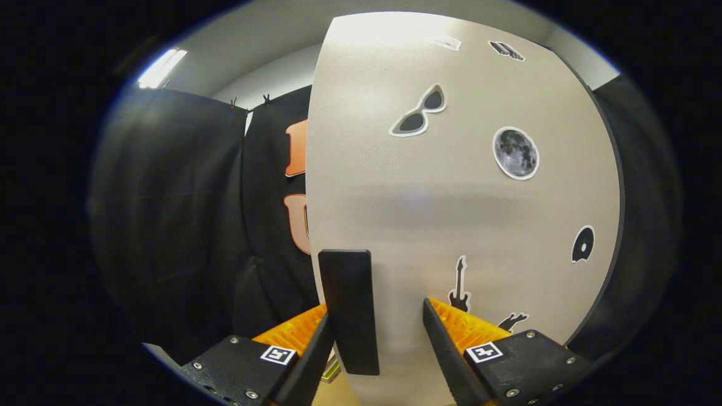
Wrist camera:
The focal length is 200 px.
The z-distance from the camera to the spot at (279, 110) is 100.4 centimetres.
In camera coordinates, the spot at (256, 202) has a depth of 100.2 centimetres.
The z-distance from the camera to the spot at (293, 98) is 98.1 centimetres.
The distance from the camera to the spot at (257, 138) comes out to 102.7 centimetres.
